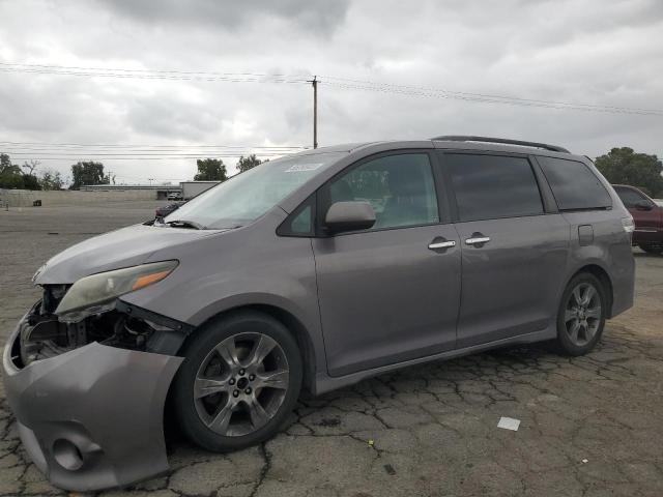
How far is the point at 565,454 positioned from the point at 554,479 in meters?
0.29

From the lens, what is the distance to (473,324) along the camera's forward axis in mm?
3600

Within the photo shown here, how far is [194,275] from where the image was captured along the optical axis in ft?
8.50

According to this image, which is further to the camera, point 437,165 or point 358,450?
point 437,165

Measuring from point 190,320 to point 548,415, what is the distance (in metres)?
2.24

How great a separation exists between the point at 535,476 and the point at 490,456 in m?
0.25

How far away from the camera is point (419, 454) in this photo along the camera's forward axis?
2781 millimetres

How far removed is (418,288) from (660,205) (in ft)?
39.2

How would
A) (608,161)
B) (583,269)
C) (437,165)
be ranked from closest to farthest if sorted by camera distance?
(437,165), (583,269), (608,161)

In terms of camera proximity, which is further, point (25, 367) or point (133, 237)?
point (133, 237)

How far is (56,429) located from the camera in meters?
2.36

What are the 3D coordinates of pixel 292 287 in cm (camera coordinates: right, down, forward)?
(-21, 21, 284)

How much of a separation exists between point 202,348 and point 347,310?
859mm

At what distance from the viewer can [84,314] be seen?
249cm

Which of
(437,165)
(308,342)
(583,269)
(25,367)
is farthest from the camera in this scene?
(583,269)

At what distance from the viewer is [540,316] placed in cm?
401

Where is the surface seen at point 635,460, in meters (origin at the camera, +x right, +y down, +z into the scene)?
(1.56, 1.08, 2.73)

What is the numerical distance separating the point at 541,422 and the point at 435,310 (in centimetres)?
90

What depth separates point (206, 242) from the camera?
8.91 feet

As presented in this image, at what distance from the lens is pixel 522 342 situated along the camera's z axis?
395cm

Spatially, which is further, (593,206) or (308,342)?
(593,206)

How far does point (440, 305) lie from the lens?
3393mm

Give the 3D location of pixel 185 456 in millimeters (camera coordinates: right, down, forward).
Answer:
(-746, 1065, 2736)
